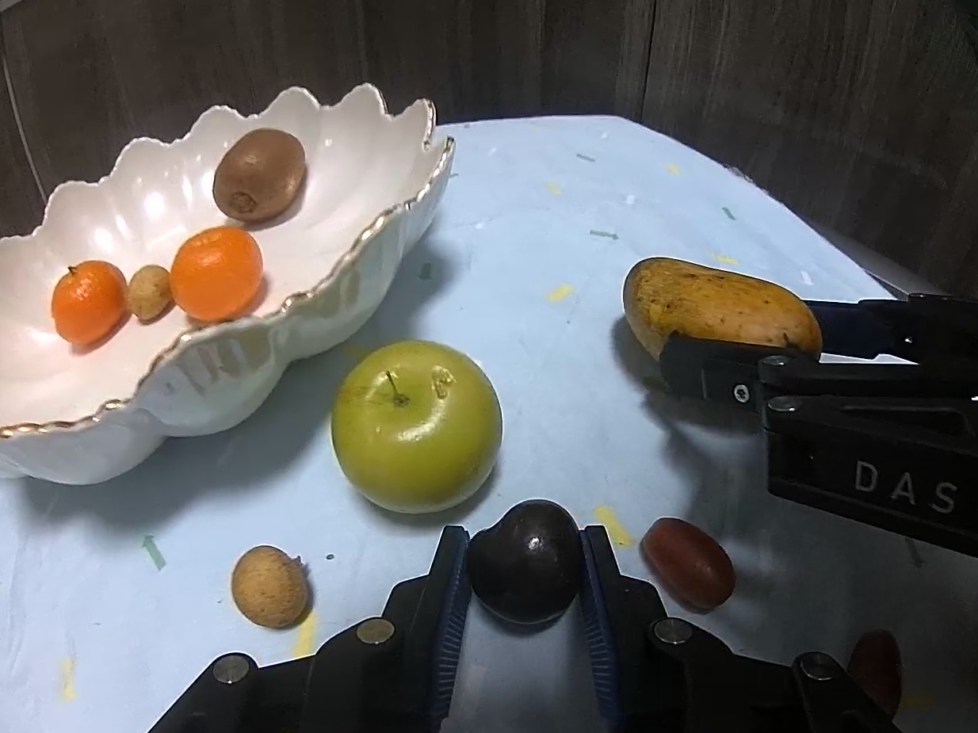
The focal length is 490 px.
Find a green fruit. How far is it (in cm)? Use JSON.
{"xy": [416, 419], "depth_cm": 11.9}
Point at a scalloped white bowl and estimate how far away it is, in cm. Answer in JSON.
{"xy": [337, 276], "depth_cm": 12.1}
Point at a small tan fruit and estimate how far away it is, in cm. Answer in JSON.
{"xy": [266, 584], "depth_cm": 10.9}
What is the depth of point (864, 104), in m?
0.275
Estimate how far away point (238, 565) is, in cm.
11.2
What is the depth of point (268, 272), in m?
0.211
